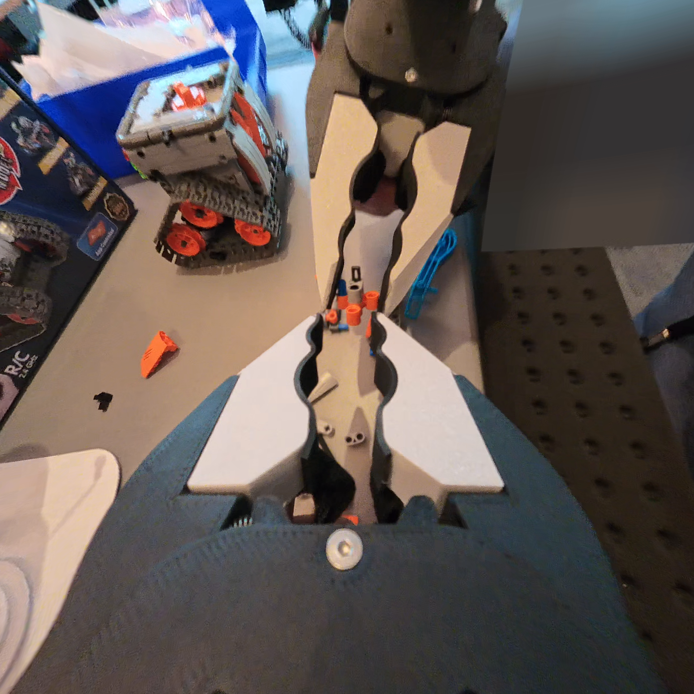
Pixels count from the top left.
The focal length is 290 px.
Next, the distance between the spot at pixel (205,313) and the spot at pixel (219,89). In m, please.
0.195 m
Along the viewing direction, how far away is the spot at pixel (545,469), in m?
0.066 m
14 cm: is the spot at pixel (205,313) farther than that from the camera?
yep
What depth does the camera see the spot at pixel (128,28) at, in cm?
32.4 cm
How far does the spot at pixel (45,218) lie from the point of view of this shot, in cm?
29.3 cm
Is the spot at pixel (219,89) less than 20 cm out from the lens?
nope
